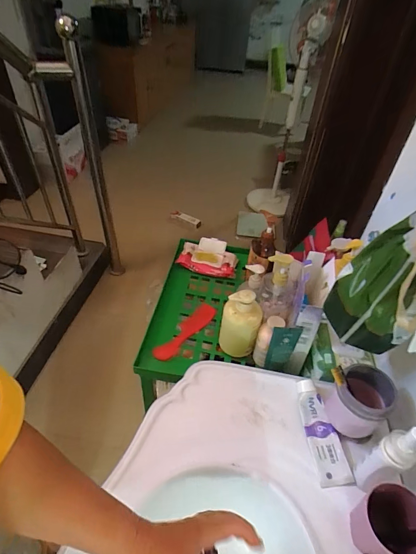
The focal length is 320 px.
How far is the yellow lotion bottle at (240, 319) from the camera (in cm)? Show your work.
Opposite edges: (247, 289), (234, 357)
Physical size ≈ 16.0 cm
Size in the image = √((247 - 234)² + (357 - 289)²) = 69 px
Distance from the camera = focal length · physical size / size in the image = 320 · 16.0 / 69 = 74.2 cm
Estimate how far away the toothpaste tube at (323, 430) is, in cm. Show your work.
Opposite edges: (305, 378), (339, 486)
Physical size ≈ 19.6 cm
Size in the image = √((339 - 305)² + (486 - 378)²) = 113 px
Distance from the camera = focal length · physical size / size in the image = 320 · 19.6 / 113 = 55.5 cm
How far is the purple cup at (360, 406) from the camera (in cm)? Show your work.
Opposite edges: (380, 370), (339, 434)
Physical size ≈ 12.6 cm
Size in the image = √((380 - 339)² + (434 - 370)²) = 76 px
Distance from the camera = focal length · physical size / size in the image = 320 · 12.6 / 76 = 53.1 cm
